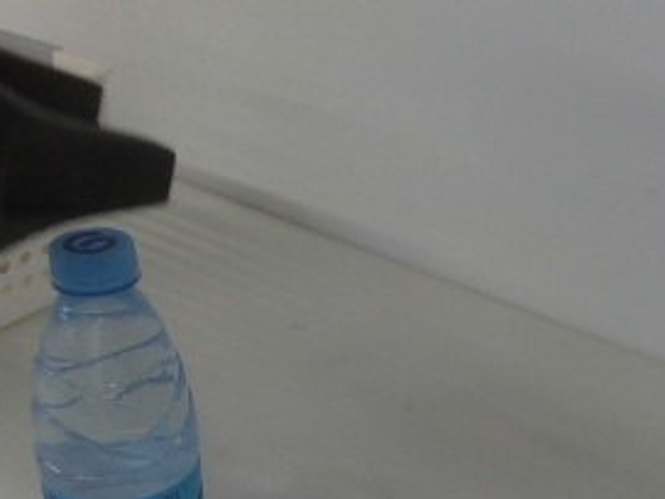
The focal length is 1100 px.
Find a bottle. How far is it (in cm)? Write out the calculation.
Location: (118, 456)
Endpoints: (35, 420), (189, 395)
Apparent size = sqrt((189 - 35)^2 + (420 - 395)^2) = 156 px
Real size ≈ 6.0 cm
Distance from the camera = focal length * real size / apparent size = 1100 * 6.0 / 156 = 42.3 cm
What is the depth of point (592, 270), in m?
0.707
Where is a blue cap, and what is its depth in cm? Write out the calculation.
Location: (96, 270)
Endpoints: (50, 261), (135, 261)
Apparent size = 135 - 50 = 85 px
Real size ≈ 3.0 cm
Distance from the camera = focal length * real size / apparent size = 1100 * 3.0 / 85 = 38.8 cm
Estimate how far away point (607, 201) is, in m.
0.678
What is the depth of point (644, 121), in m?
0.639
